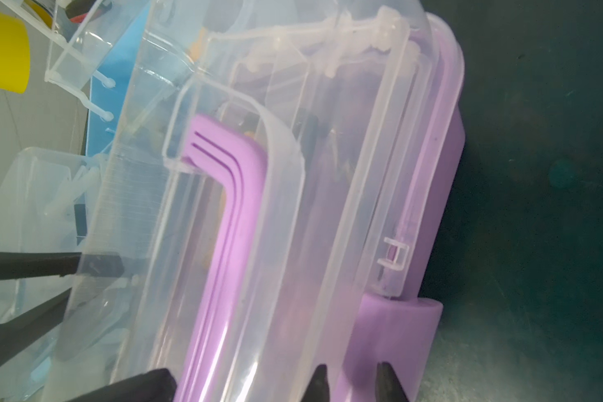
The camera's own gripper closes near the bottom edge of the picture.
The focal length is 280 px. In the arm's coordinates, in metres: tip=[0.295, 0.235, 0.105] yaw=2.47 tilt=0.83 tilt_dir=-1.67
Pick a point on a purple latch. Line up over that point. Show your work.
Purple latch: pixel (397, 338)
Where the gripper would land: (355, 378)
Gap right in the image: about 0.012 m
Gap up in the image: about 0.012 m
Image right, in the arm's axes = (cos(yaw), sin(yaw)) = (cos(2.47), sin(2.47)) = (-0.783, 0.622)
Image up, in the arm's axes = (-sin(yaw), cos(yaw)) = (-0.622, -0.783)
Move = gap right * image right + gap up * image up = 0.012 * (-0.783, 0.622) + 0.012 * (-0.622, -0.783) = (-0.017, -0.002) m
Target = tip + move = (0.295, 0.235) + (-0.017, -0.002) = (0.278, 0.233) m
Distance to move = sqrt((-0.017)^2 + (-0.002)^2) = 0.017 m
Lined up before the move (within 0.02 m)? 0.017 < 0.02, so yes
